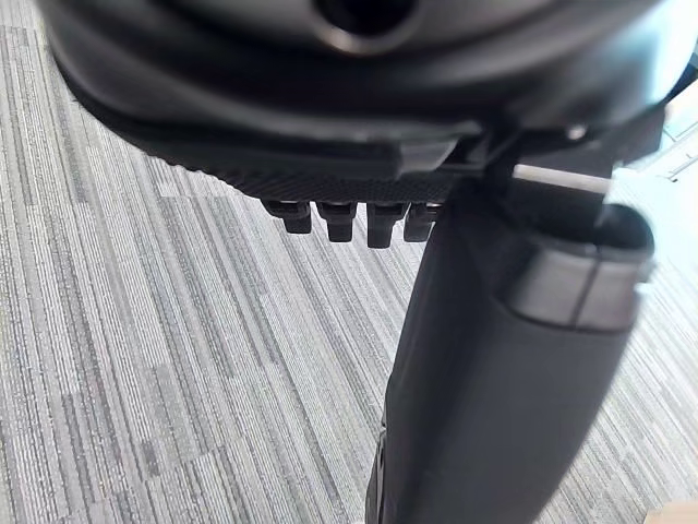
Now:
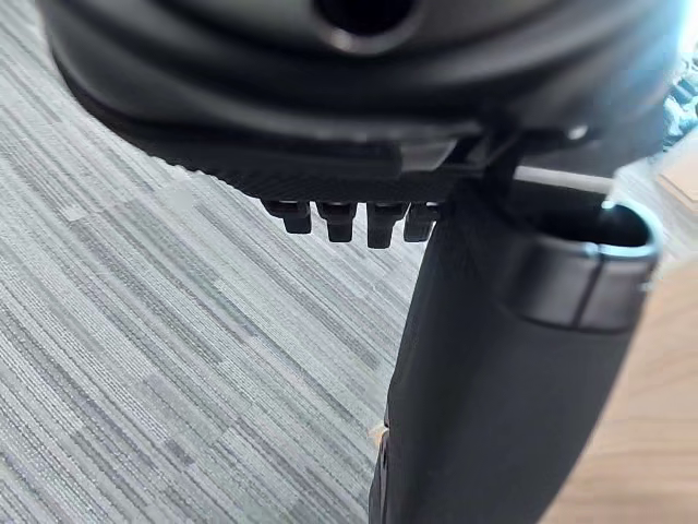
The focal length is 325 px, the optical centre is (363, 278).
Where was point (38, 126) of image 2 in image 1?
hidden
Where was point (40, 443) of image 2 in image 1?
[33, 391]
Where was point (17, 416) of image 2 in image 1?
[27, 355]
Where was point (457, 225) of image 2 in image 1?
on the gripper
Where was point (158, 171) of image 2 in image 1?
hidden
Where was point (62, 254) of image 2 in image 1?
[142, 221]
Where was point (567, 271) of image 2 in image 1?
moved
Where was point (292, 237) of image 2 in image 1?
[350, 277]
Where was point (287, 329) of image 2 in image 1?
[308, 368]
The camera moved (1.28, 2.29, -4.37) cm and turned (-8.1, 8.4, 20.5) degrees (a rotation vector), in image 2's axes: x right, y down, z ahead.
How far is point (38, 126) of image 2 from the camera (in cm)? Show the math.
In image 1: hidden, so can't triangulate
Depth by eye ≈ 67.2 cm
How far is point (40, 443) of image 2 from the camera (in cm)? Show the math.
In image 1: (33, 391)
Lens distortion: small
Corrected for the turn = (33, 391) rotated by (8.1, -8.4, -20.5) degrees = (12, 482)
Parallax in y = 482 − 443 = 39 px
Pixels from centre = 482 − 278 = 204 px
Depth = (focal length × move down − pixels from centre × move ahead) ÷ parallax = (325 × 2.29 − 204 × (-4.37)) ÷ 39 = (744.25 − (-891.48)) ÷ 39 = 1635.73 ÷ 39 = 41.9 cm
